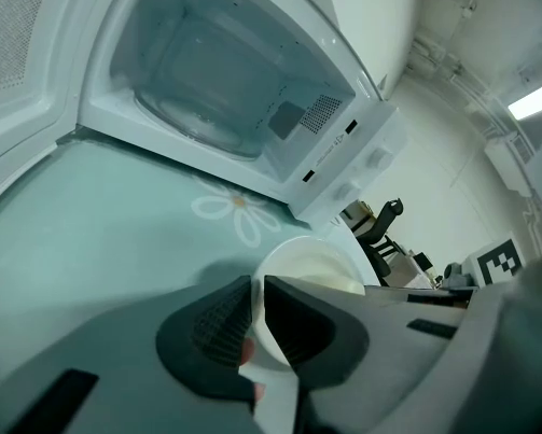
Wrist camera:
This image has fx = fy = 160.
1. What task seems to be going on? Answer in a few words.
Possibly putting a container in the microwave
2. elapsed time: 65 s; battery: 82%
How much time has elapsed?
The elapsed time is 65 seconds.
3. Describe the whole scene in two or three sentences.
A white microwave with its door open sits on a pale green surface decorated with a flower. A black-tipped gripper is next to a white, round container in front of it. In the background there is a dark office chair, a white wall and a black-and-white square marker.
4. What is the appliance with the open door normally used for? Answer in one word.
Heating
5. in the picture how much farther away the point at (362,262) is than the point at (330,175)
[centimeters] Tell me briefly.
Approximately 18 cm.
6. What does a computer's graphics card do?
It produces the images that are shown on the computer's screen.
